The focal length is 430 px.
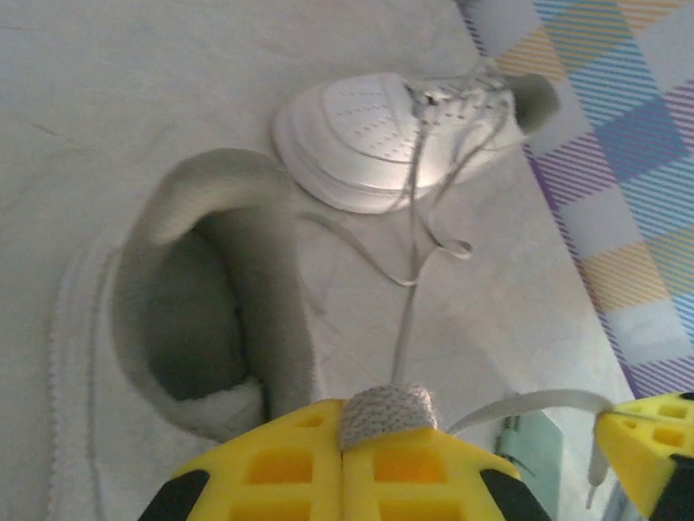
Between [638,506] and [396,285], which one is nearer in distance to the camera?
[638,506]

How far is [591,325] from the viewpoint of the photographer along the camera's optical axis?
0.588 meters

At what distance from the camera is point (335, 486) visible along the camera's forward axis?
0.200 ft

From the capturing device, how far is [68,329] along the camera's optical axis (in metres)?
0.191

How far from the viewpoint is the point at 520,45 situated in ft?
2.203

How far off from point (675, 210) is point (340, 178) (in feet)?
1.746

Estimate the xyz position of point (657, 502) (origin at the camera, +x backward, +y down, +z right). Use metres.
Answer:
(-0.174, 0.097, 0.124)

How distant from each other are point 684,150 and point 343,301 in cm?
54.4

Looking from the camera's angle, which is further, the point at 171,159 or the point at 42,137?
the point at 171,159

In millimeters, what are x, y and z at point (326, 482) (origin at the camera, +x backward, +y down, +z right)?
(-61, 32, -3)

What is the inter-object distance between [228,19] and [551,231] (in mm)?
484

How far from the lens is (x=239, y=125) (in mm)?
296

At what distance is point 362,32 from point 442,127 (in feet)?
0.568

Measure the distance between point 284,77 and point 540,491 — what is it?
395 mm

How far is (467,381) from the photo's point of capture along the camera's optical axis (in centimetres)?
37.0

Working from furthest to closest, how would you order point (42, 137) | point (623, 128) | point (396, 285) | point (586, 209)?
point (586, 209)
point (623, 128)
point (396, 285)
point (42, 137)

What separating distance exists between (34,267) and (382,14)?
1.448 feet

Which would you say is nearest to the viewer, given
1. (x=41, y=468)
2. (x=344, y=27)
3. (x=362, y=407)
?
(x=362, y=407)

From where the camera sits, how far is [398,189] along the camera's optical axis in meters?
0.343

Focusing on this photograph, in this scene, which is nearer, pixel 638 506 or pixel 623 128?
pixel 638 506

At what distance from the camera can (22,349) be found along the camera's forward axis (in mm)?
179

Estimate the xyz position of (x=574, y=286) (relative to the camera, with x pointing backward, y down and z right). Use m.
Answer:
(-0.591, 0.035, 0.309)

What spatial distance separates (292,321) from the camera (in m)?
0.162
